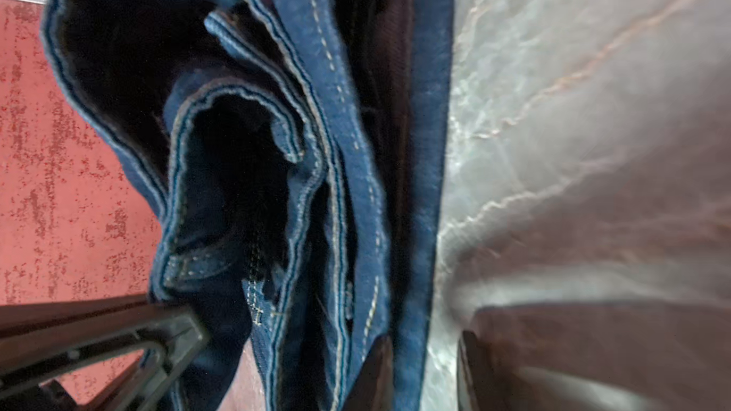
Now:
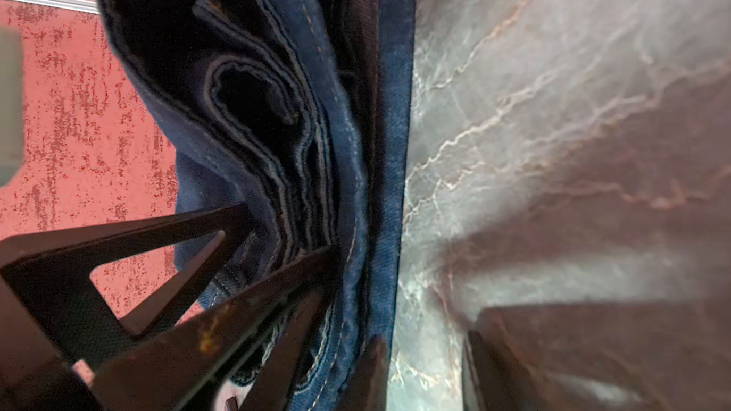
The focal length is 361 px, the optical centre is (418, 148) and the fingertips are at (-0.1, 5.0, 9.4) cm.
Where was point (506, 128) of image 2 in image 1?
[573, 202]
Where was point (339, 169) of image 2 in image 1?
[356, 217]
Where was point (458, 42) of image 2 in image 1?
[509, 89]
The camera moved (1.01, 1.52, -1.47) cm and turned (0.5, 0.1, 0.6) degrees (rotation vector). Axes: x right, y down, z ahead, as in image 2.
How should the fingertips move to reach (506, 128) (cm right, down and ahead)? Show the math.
In image 1: (573, 202)
Lens distortion: small
Corrected for the turn = (573, 202) rotated by (-0.5, -0.1, -0.6) degrees = (573, 204)
Parallax in y = 204 - 128 = 76 px
Pixels from centre = 204 - 148 = 56 px
Depth = (focal length × move down - pixels from centre × move ahead) / parallax = (361 × 1.52 - 56 × (-1.47)) / 76 = (548.72 - (-82.32)) / 76 = 631.04 / 76 = 8.3 cm
Right of the camera = (x - centre x) × depth / focal length = (506 - 418) × 8.3 / 361 = 2.0 cm
Down from the camera = (y - centre y) × depth / focal length = (128 - 148) × 8.3 / 361 = -0.5 cm
From the fingertips = (right, down, depth) - fingertips = (2.0, -0.5, 8.3) - (-0.1, 5.0, 9.4) = (2.1, -5.5, -1.1) cm
Would the fingertips close on that exact spot? no
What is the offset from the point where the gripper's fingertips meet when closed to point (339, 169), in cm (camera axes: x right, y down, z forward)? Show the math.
In image 1: (356, 217)
Lens distortion: small
Corrected for the turn = (356, 217) rotated by (-0.5, -0.1, -0.6) degrees = (356, 221)
Parallax in y = 221 - 169 = 52 px
Pixels from centre = 221 - 148 = 73 px
Depth = (focal length × move down - pixels from centre × move ahead) / parallax = (361 × 1.52 - 73 × (-1.47)) / 52 = (548.72 - (-107.31)) / 52 = 656.03 / 52 = 12.6 cm
Right of the camera = (x - centre x) × depth / focal length = (339 - 418) × 12.6 / 361 = -2.8 cm
Down from the camera = (y - centre y) × depth / focal length = (169 - 148) × 12.6 / 361 = 0.7 cm
From the fingertips = (right, down, depth) - fingertips = (-2.8, 0.7, 12.6) - (-0.1, 5.0, 9.4) = (-2.7, -4.3, 3.2) cm
Would the fingertips close on that exact spot? no
